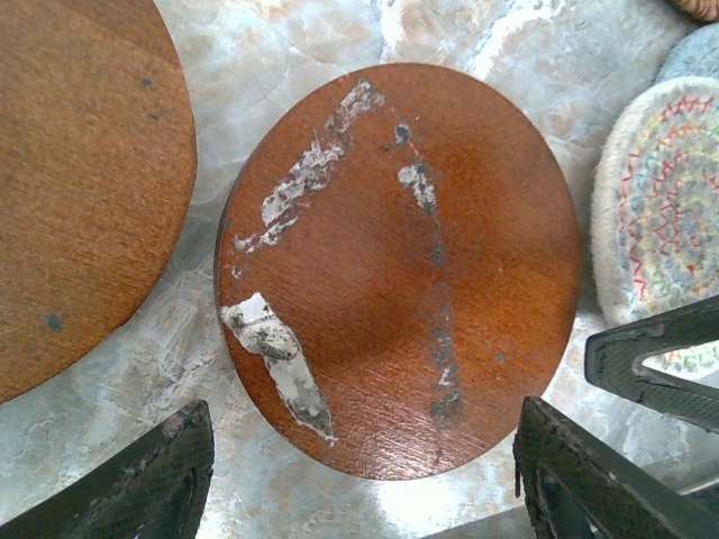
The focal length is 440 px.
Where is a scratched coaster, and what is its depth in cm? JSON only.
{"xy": [404, 282], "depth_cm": 11.2}
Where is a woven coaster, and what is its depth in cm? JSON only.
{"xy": [657, 215], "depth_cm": 15.6}
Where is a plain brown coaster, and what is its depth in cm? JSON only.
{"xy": [79, 181], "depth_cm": 8.3}
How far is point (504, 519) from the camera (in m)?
0.148
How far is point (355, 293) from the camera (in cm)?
10.7
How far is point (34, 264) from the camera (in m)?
0.081
